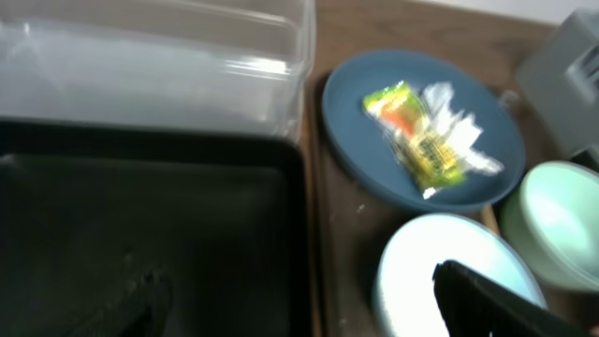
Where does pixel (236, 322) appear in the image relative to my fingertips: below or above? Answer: below
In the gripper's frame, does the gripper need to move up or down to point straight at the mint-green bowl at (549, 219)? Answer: down
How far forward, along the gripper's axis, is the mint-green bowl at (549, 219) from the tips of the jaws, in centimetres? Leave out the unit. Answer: 19
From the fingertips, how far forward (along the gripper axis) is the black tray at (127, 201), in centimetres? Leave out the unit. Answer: 14
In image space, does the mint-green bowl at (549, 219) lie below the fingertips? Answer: no
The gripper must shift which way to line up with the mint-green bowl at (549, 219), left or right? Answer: right
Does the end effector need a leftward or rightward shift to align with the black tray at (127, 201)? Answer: left
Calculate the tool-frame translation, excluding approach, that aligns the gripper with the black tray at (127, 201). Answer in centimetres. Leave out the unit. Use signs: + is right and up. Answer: (-14, -6)
